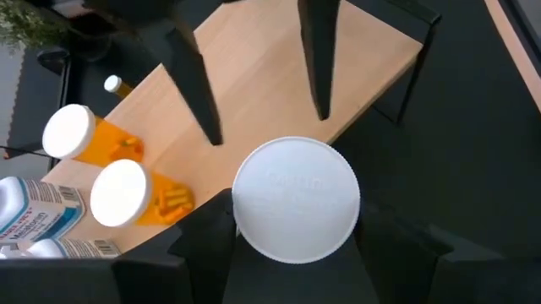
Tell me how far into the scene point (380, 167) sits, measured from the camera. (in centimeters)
The range from the camera to point (380, 167) is 33.8cm.
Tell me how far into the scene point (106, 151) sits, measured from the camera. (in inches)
Point (106, 151) sits 9.0in from the camera.
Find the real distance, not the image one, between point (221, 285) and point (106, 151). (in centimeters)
Point (221, 285) and point (106, 151) sit about 19.7cm from each other.
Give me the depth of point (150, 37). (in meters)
Looking through the camera, point (150, 37) is about 0.109m away.
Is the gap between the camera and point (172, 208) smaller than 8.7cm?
No
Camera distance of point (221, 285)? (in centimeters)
Seen from the camera, point (221, 285) lies at a depth of 8.3cm.
